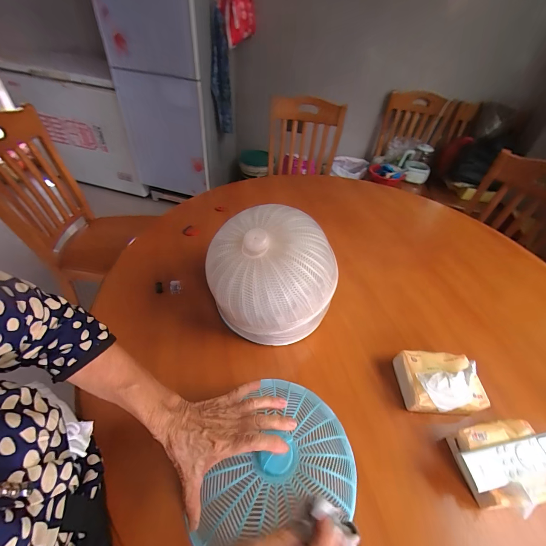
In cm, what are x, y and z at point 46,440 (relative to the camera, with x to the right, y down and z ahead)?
(-21.3, 15.8, 25.8)

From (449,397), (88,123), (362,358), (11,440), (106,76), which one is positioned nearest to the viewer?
(11,440)

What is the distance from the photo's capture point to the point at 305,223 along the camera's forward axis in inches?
18.59

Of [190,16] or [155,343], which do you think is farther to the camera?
[190,16]

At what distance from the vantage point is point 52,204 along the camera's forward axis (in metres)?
1.149

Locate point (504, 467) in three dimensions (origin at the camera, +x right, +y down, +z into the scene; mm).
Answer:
(327, 276, 388)

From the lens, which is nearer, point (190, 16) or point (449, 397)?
point (449, 397)

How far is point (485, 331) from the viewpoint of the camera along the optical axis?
25.90 inches

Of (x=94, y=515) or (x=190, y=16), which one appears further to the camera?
(x=190, y=16)

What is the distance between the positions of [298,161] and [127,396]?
6.254 ft

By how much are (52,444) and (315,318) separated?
391mm

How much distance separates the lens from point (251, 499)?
0.306 m

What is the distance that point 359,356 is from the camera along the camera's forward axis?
0.549 meters

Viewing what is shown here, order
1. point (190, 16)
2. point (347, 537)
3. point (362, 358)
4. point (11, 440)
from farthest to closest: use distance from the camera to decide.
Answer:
1. point (190, 16)
2. point (362, 358)
3. point (347, 537)
4. point (11, 440)

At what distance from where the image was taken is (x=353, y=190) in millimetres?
1056

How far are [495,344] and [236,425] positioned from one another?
0.637m

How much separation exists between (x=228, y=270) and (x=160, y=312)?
9.22 inches

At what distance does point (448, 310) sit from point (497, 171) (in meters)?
0.808

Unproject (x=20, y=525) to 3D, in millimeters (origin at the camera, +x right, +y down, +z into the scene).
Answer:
(-186, 186, 202)

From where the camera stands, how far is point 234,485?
0.314m

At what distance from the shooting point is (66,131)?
6.615ft

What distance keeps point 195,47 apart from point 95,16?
52.9 cm

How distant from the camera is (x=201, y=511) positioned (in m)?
0.307
